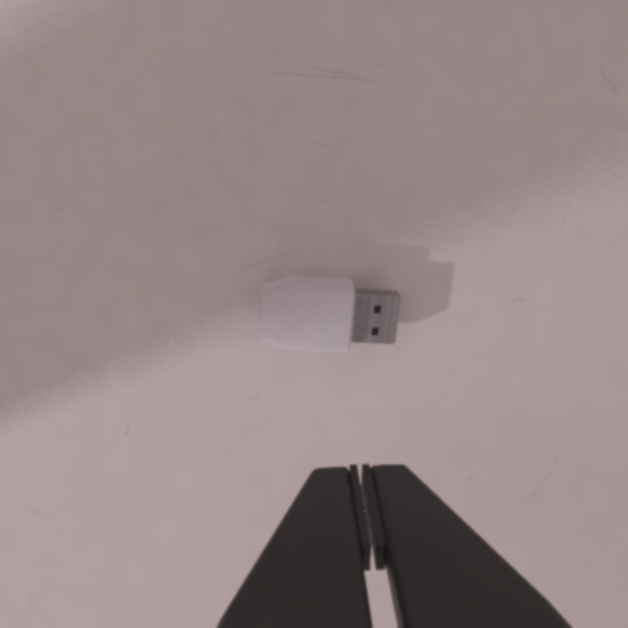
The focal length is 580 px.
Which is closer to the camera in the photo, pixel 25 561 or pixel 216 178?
pixel 216 178

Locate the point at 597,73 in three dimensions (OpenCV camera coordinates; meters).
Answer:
(0.063, -0.053, 0.128)

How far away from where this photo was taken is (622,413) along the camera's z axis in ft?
0.517

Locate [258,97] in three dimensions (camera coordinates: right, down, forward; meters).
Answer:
(-0.012, -0.047, 0.127)

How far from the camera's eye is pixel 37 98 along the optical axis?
0.409 feet

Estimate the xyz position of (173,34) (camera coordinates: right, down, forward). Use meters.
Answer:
(-0.030, -0.059, 0.122)

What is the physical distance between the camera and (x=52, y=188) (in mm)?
131

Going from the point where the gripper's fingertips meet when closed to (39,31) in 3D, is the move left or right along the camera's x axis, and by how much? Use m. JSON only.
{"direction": "left", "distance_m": 0.066}

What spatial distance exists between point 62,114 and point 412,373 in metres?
0.103

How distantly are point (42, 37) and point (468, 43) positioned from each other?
3.55 inches

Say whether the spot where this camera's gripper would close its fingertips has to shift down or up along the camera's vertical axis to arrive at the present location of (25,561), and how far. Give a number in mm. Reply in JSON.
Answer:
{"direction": "down", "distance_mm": 40}

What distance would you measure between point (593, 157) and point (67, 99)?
119 millimetres

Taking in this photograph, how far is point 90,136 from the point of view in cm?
12.8

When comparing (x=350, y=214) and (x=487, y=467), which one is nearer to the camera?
(x=350, y=214)

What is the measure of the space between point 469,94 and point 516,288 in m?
0.048

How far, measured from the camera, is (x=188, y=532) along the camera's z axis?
0.164 meters

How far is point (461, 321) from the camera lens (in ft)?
0.481

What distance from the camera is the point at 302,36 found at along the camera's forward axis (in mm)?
123

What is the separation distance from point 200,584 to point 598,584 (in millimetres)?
121

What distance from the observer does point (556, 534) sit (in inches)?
6.71

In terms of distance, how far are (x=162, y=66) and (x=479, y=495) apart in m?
0.137

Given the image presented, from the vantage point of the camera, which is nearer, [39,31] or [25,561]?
[39,31]

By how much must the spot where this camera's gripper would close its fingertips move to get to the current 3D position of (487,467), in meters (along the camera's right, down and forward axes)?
(0.040, 0.012, 0.052)

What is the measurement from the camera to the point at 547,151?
134mm

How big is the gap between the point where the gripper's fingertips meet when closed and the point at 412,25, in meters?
0.094
